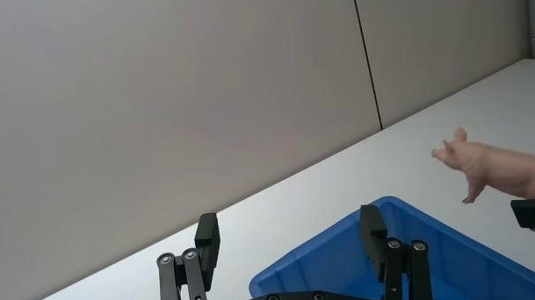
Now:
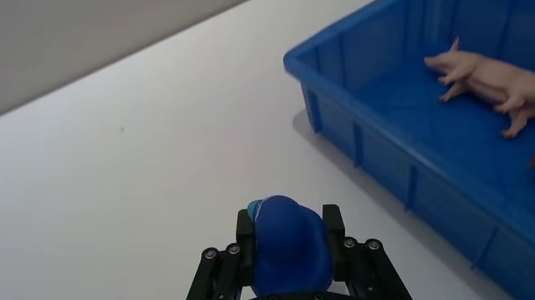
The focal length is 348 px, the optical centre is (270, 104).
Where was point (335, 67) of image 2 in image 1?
[298, 287]
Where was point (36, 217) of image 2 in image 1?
out of view
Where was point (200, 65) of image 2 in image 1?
hidden
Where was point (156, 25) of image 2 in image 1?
[177, 218]
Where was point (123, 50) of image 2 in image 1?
[147, 240]
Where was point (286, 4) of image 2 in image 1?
[285, 201]
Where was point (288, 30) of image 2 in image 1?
[281, 229]
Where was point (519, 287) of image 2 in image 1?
out of view
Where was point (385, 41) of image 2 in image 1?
[344, 260]
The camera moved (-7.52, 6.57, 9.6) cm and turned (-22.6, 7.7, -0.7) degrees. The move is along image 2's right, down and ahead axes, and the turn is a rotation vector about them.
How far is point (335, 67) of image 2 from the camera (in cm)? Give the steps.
Match in image 1: (298, 287)
Lens distortion: small
Corrected for the turn = (298, 287) rotated by (22.6, -7.7, 0.7) degrees = (249, 135)
Parallax in x = 249 − 335 = -86 px
Pixels from centre = 249 − 270 = -21 px
Depth = (focal length × move right − pixels from centre × move ahead) / parallax = (348 × (-7.52) − (-21) × 9.6) / (-86) = (-2616.96 − (-201.6)) / (-86) = -2415.36 / (-86) = 28.1 cm
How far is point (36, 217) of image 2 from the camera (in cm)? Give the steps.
Match in image 1: out of view, so can't triangulate
Estimated depth ≈ 29.2 cm
